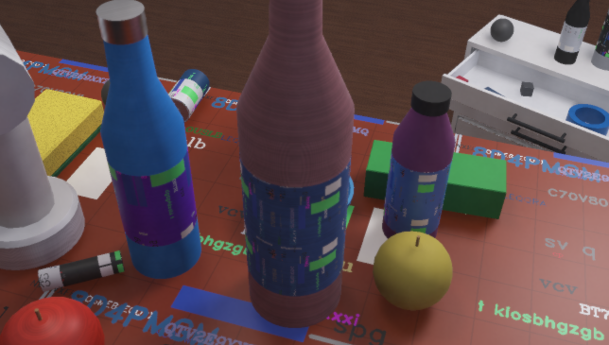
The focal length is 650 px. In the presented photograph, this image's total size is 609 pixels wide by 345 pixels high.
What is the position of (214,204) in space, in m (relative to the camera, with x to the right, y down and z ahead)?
(-0.086, 0.030, 0.615)

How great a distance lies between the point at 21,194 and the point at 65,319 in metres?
0.13

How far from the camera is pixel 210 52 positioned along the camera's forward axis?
2.65m

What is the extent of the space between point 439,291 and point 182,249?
0.688 ft

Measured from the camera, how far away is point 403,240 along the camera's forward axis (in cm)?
50.4

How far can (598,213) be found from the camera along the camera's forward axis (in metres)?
0.61

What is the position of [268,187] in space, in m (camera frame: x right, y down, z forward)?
(-0.023, 0.010, 0.417)

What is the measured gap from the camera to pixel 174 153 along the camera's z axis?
473 mm

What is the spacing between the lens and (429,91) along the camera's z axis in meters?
0.49

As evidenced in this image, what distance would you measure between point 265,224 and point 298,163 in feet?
0.21

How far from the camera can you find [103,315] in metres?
0.52

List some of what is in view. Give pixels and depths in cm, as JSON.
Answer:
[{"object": "battery", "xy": [189, 92], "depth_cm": 70.4}, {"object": "bottle", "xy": [420, 163], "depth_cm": 50.9}]

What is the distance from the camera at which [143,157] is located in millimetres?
460

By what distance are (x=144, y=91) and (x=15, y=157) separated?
0.441 feet

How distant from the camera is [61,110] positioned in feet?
2.21
